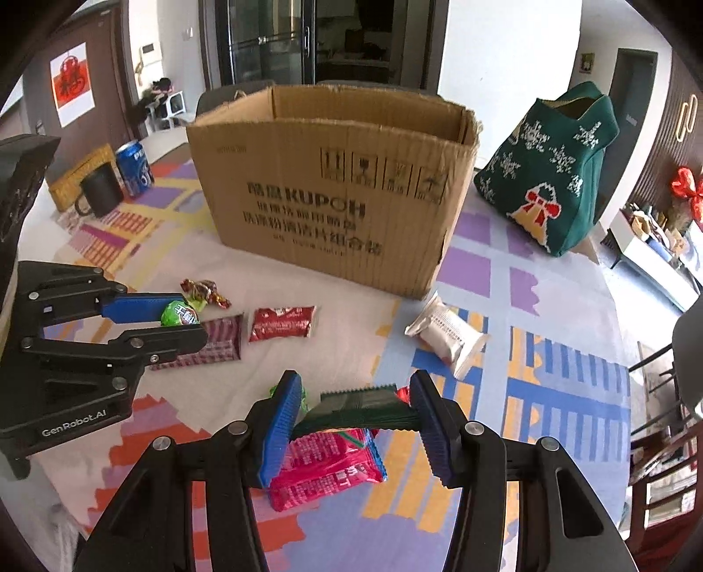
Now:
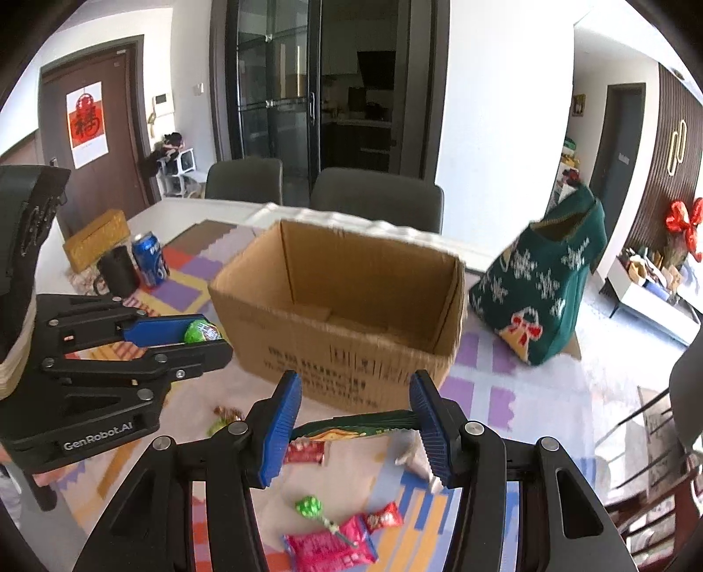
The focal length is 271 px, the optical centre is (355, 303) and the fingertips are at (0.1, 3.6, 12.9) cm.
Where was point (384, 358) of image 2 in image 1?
[389, 148]
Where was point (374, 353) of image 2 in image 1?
[375, 143]
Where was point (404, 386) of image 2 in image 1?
[415, 203]
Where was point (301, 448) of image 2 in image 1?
[282, 313]
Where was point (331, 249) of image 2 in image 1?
[326, 103]
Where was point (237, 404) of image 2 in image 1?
[211, 277]
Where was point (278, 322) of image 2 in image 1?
[260, 133]
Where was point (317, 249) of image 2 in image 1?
[312, 105]
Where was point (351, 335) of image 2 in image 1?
[348, 124]
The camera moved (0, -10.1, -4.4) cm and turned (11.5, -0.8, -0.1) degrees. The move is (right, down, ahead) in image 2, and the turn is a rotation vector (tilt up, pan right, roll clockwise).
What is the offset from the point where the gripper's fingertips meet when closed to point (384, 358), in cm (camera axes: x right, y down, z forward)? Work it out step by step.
Same point in image 1: (389, 148)
Lens distortion: too large to triangulate
Estimated depth ≈ 19.9 cm
Right of the camera ≈ 2.1 cm
Down from the camera ≈ 4.2 cm
Offset = (right, down, depth) - fingertips = (2.1, 4.2, 19.9) - (0.1, 3.6, 12.9) = (2.0, 0.6, 7.0) cm
Between the fingers? no
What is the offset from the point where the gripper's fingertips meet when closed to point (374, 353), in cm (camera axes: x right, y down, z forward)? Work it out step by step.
Same point in image 1: (375, 143)
Lens distortion: too large to triangulate
Estimated depth ≈ 19.9 cm
Right of the camera = (x - centre x) × depth / focal length = (374 - 355) × 19.9 / 271 = 1.4 cm
Down from the camera = (y - centre y) × depth / focal length = (353 - 303) × 19.9 / 271 = 3.7 cm
Offset = (right, down, depth) - fingertips = (1.4, 3.7, 19.9) - (0.1, 3.6, 12.9) = (1.3, 0.1, 7.0) cm
Between the fingers? no
